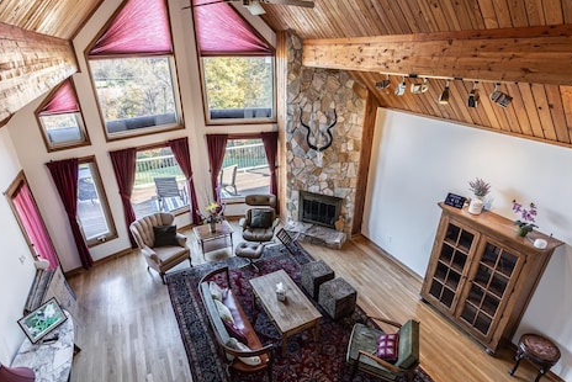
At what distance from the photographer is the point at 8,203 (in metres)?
4.55

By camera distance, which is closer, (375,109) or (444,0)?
(444,0)

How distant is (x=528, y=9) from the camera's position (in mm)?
2861

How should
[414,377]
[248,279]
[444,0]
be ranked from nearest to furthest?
[444,0] < [414,377] < [248,279]

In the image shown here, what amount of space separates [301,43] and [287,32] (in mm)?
307

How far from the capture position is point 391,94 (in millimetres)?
5906

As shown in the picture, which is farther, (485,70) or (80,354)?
(80,354)

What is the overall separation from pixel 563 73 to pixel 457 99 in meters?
1.89

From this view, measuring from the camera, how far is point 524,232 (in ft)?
13.6

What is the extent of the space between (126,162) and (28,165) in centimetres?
149

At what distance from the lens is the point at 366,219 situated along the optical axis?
24.0ft

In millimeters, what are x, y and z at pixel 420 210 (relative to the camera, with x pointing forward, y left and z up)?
(5918, -2256, -336)

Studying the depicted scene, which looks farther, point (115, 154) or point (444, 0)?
point (115, 154)

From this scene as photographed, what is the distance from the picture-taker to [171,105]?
23.4 feet

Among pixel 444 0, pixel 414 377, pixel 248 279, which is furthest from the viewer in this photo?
pixel 248 279

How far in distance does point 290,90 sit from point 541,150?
13.6 feet

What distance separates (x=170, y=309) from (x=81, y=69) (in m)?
4.18

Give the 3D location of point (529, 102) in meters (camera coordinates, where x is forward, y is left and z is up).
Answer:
(3.95, -2.66, 0.95)

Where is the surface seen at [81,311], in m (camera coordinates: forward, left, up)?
(5.42, 3.21, -1.90)

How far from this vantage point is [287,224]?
7.60m

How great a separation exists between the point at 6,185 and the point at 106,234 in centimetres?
226

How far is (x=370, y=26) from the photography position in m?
4.45

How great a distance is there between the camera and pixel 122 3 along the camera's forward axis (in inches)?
233
